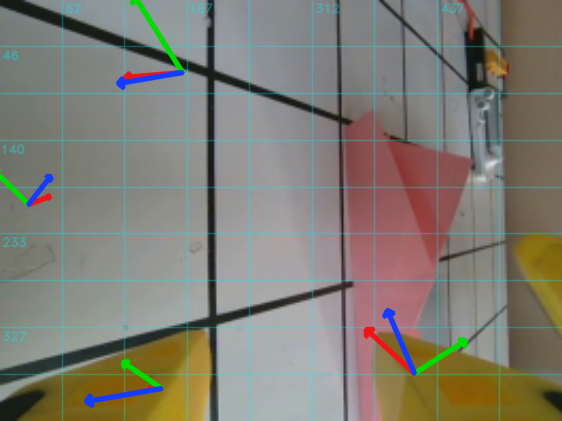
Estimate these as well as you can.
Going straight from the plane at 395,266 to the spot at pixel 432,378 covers 16.7 cm.
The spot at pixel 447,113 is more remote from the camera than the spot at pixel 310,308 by 19.3 cm.
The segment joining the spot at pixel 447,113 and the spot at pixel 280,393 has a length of 33.2 cm.
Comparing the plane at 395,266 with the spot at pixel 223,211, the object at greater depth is the plane at 395,266.
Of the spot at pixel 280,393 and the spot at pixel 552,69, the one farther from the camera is the spot at pixel 552,69.
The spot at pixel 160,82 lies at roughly 14.1 cm from the camera.
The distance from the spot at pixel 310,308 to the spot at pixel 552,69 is 65.7 cm.
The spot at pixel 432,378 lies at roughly 6.9 cm from the camera.
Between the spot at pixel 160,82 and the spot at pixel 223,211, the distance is 5.5 cm.
